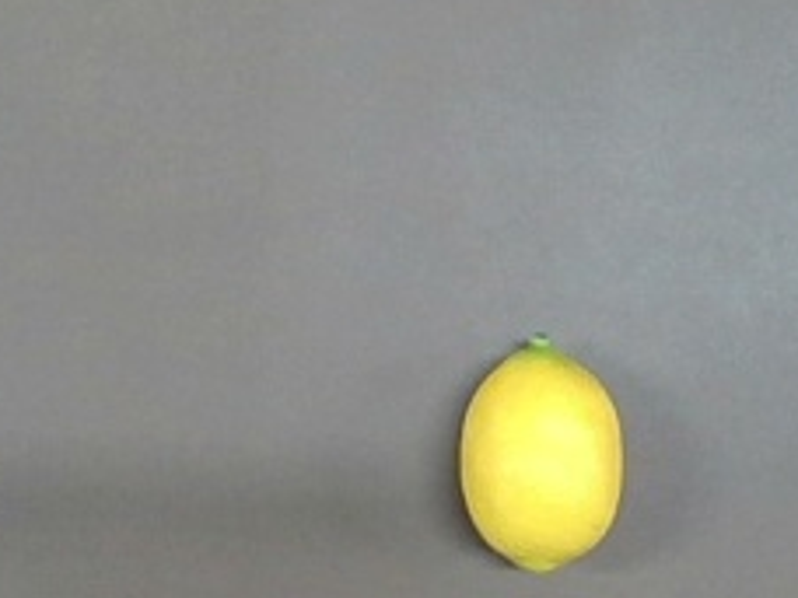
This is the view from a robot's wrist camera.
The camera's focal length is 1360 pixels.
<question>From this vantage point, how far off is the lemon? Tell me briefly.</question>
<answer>In camera coordinates, the lemon has a depth of 0.509 m.</answer>
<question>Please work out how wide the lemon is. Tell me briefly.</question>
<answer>The lemon measures 0.075 m across.</answer>
